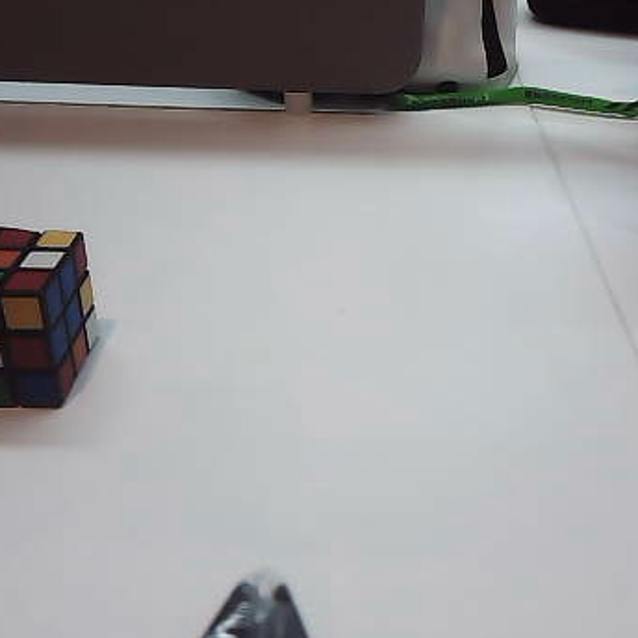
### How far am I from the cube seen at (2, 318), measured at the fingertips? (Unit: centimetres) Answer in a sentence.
The distance from the fingertips to the cube seen at (2, 318) is 28.2 centimetres.

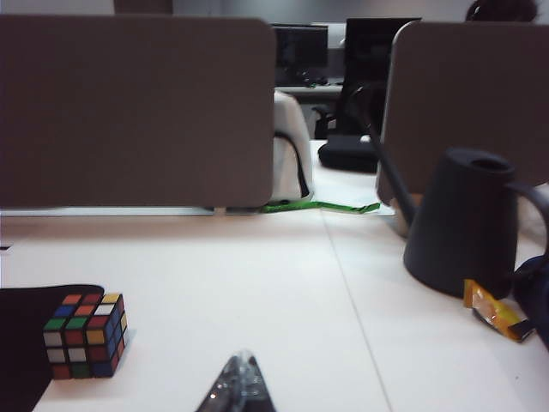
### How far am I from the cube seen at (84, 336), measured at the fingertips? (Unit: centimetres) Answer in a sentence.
The distance from the fingertips to the cube seen at (84, 336) is 32.9 centimetres.

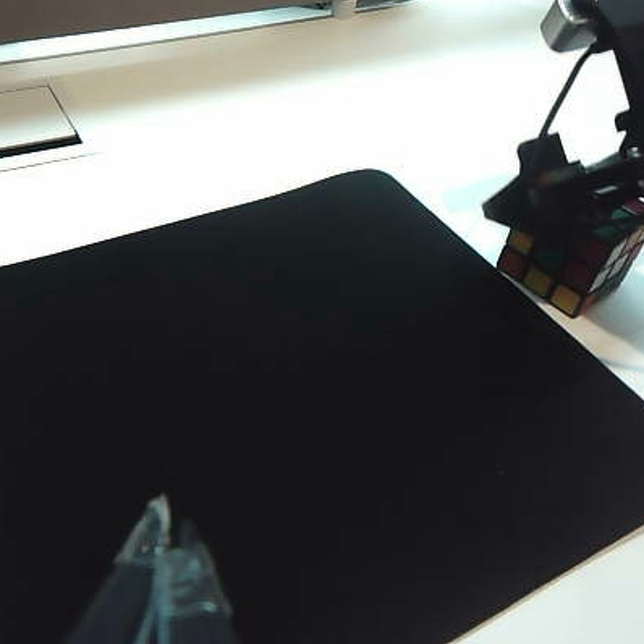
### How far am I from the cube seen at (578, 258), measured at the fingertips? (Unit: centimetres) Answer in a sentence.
The distance from the fingertips to the cube seen at (578, 258) is 38.4 centimetres.

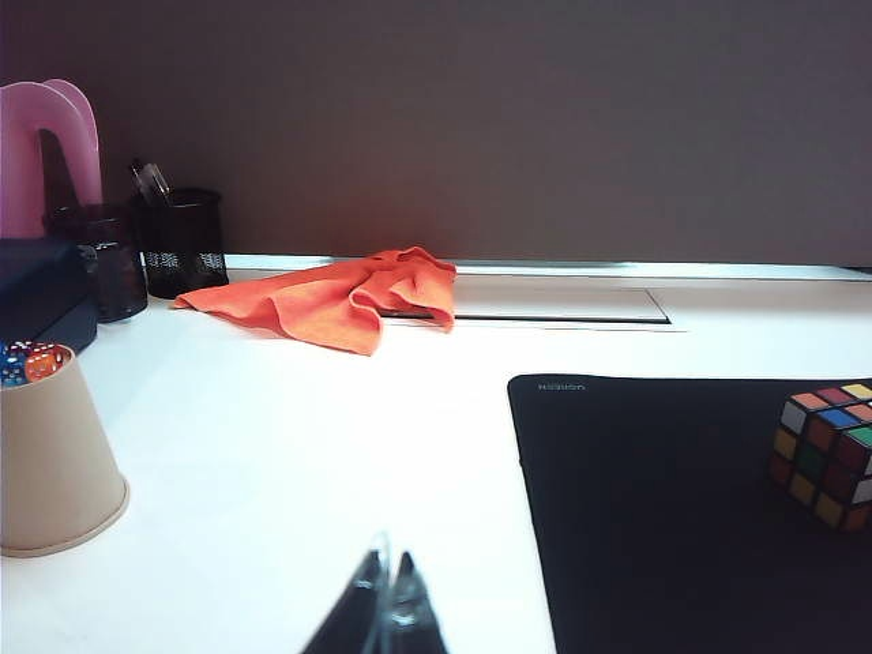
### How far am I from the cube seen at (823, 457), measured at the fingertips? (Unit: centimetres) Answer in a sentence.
The distance from the fingertips to the cube seen at (823, 457) is 33.4 centimetres.

